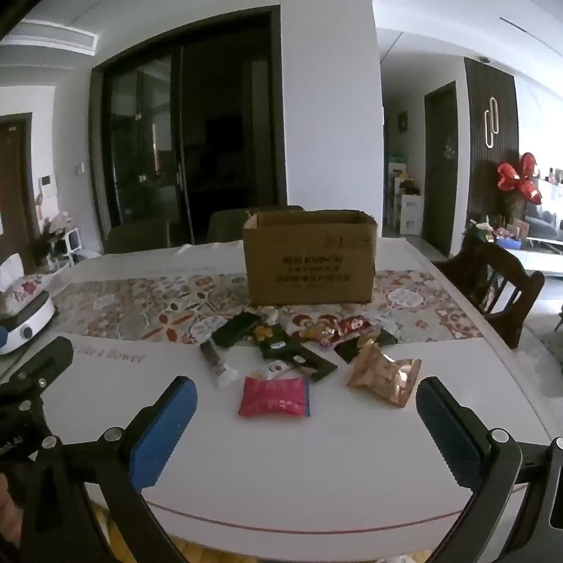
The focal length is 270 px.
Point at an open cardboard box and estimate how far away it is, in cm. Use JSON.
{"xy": [309, 260], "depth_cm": 45.4}
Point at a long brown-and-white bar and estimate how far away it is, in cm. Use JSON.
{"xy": [216, 362], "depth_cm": 34.1}
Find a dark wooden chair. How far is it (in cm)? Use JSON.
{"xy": [496, 290], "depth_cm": 62.0}
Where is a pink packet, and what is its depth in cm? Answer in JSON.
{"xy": [275, 396], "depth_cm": 28.3}
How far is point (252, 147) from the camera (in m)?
1.573
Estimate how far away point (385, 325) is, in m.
0.431
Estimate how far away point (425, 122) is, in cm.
279.0
